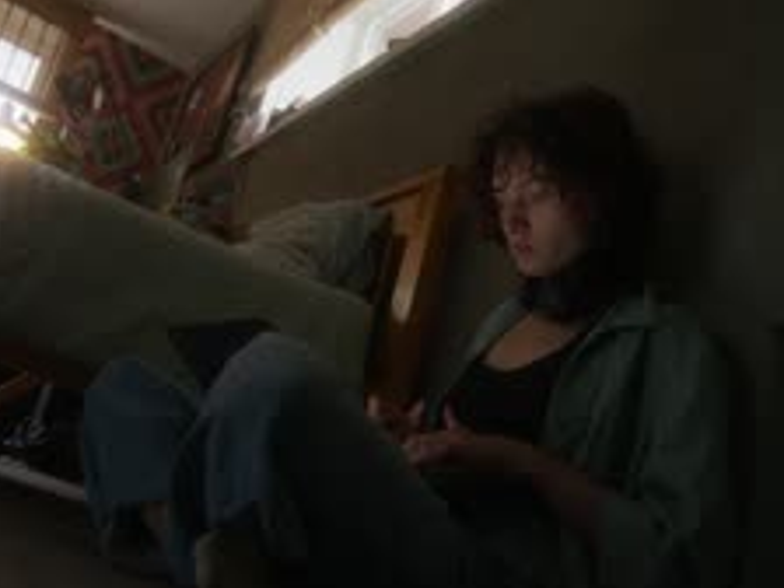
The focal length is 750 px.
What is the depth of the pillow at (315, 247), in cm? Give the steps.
Edges: (246, 230), (381, 272)
Actual size ≈ 30.7 cm
Size in the image = √((381 - 246)² + (272 - 230)²) = 141 px
Distance = focal length · actual size / size in the image = 750 · 30.7 / 141 = 163.3 cm
